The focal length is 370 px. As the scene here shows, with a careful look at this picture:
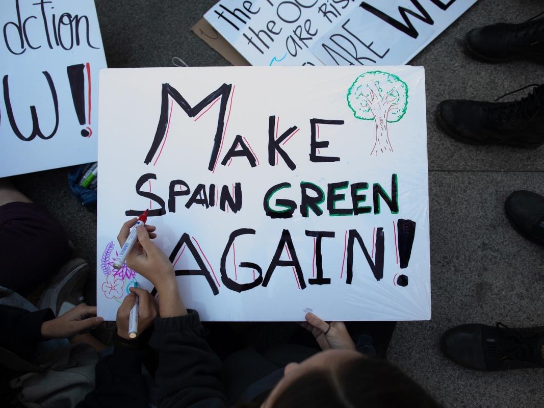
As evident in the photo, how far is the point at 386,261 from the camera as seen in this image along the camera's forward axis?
0.64 meters

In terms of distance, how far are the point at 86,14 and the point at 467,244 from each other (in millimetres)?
1081

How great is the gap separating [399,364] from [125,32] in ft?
3.82

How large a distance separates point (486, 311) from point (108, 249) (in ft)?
2.99

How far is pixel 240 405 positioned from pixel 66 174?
79cm

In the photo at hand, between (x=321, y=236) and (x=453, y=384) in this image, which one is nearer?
(x=321, y=236)

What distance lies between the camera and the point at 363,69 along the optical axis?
66 centimetres

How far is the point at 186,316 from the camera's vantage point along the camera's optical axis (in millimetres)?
599

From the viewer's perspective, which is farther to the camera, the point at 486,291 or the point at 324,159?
the point at 486,291

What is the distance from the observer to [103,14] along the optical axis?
42.1 inches

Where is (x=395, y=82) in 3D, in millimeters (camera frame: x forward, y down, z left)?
(656, -214, -217)

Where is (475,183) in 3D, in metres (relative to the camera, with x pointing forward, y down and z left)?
(0.99, -0.05, -0.54)

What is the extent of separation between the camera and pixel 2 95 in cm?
85

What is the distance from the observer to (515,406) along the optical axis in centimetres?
93

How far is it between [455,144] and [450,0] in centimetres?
39

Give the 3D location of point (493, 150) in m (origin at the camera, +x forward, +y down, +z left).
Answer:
(0.99, -0.14, -0.59)

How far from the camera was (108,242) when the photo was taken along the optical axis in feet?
2.13

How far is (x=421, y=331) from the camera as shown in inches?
37.7

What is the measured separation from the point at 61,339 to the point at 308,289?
56 centimetres

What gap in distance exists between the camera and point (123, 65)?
1.05 m

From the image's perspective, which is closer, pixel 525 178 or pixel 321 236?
pixel 321 236
